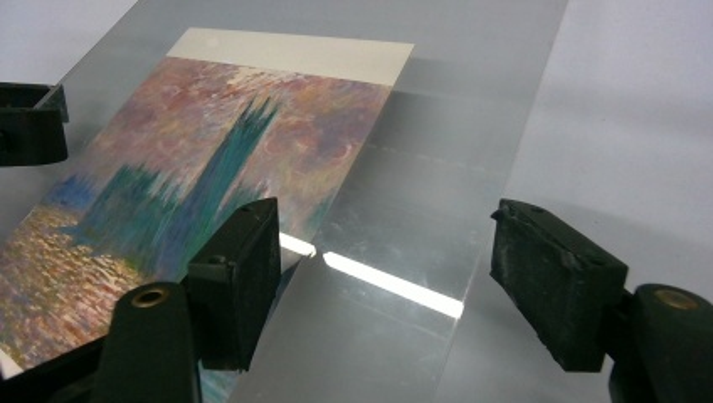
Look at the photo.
Taking depth into account, the panel at <438, 168> and the spot at pixel <624, 326> are 93 mm apart.
The Euclidean distance from the spot at pixel <686, 47> to the spot at pixel <438, 306> measures 128 mm.
The distance from the camera to the spot at pixel <438, 306> is 131 mm.
The distance from the camera to the panel at <438, 168> is 148 mm.
The z-distance from the camera to the spot at pixel <712, 130> is 119 mm.
The distance of the spot at pixel <170, 247> from the spot at pixel <39, 235> is about 68 mm.
